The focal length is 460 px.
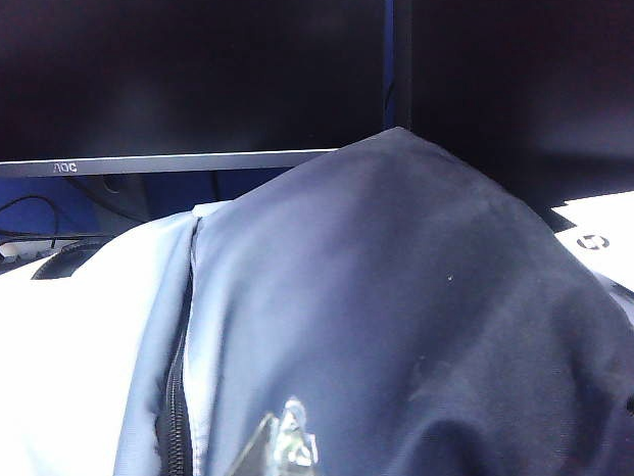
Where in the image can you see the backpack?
(377, 300)

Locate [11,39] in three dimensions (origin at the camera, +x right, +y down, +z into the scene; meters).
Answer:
(-0.274, -0.178, 0.418)

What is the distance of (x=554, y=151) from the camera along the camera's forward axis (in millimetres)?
394

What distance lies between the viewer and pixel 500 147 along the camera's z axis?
0.408 metres

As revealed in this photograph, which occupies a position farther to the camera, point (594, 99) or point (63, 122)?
point (63, 122)

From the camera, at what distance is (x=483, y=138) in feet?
1.345

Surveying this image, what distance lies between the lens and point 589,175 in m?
0.393

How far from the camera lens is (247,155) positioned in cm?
46.6

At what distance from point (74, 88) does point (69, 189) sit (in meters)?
0.182

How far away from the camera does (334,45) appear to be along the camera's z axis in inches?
17.00

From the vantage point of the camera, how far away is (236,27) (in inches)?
16.59

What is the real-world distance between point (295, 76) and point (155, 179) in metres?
0.227

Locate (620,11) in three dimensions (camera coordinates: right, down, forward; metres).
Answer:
(0.226, -0.169, 0.343)

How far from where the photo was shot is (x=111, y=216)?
22.74 inches

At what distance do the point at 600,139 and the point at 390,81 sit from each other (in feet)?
0.624

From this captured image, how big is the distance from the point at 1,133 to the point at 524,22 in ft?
1.582
